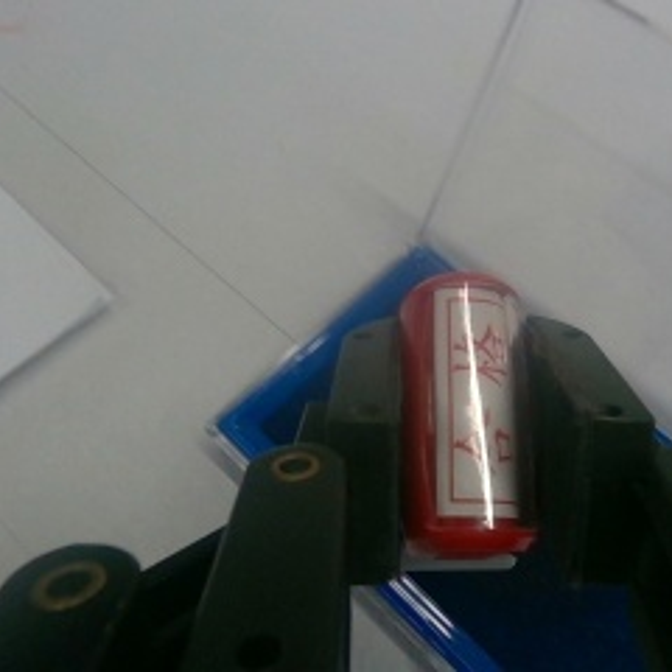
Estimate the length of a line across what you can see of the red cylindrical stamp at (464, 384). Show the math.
True size ≈ 4.6 cm
Opposite edges: (460, 272), (471, 555)
Apparent size = sqrt((471 - 460)^2 + (555 - 272)^2) = 283 px
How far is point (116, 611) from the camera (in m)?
0.054
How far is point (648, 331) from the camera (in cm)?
19.9
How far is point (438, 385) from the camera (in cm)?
9.5
